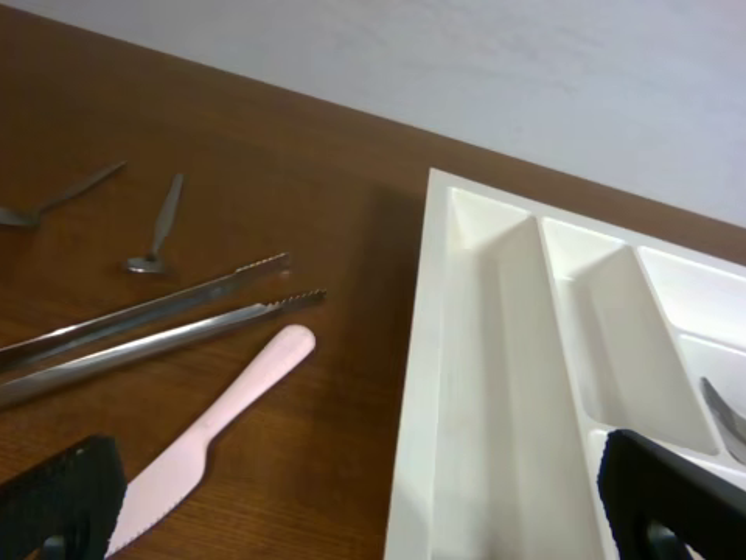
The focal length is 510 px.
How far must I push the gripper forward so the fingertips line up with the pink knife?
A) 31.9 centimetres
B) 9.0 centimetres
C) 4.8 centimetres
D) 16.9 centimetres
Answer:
B) 9.0 centimetres
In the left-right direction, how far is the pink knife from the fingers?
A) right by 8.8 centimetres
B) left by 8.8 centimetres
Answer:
B) left by 8.8 centimetres
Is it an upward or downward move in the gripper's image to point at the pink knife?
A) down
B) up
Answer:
A) down
